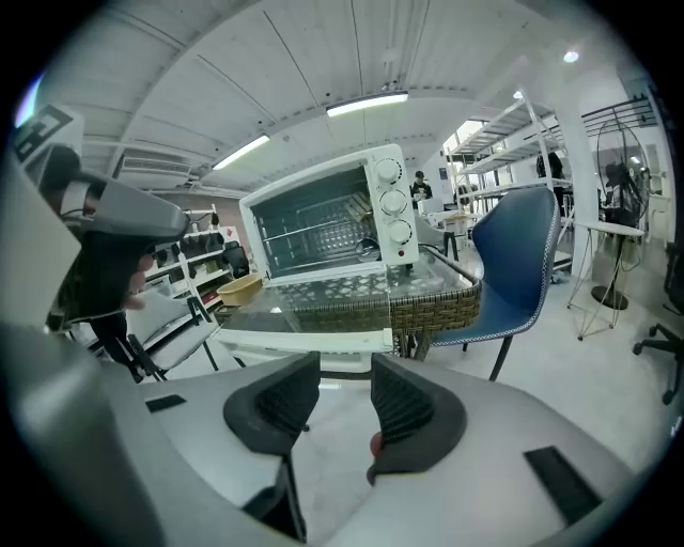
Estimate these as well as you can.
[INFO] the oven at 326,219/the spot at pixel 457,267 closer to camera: the spot at pixel 457,267
